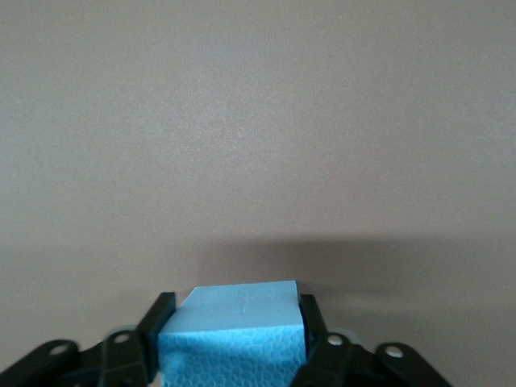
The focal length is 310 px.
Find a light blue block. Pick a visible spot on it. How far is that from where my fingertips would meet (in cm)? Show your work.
Where the fingertips would meet: at (239, 308), depth ≈ 16.4 cm
Light blue block: at (234, 334), depth ≈ 12.1 cm
Forward = object depth − fingertip depth = 12.1 − 16.4 = -4.3 cm
Right of the fingertips ≈ 0.1 cm
Down from the fingertips ≈ -0.5 cm
Total distance = √(forward² + right² + down²) = √((-4.3)² + 0.1² + (-0.5)²) = 4.3 cm
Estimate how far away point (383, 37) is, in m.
0.171
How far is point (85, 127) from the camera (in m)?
0.181
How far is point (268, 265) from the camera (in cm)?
17.7
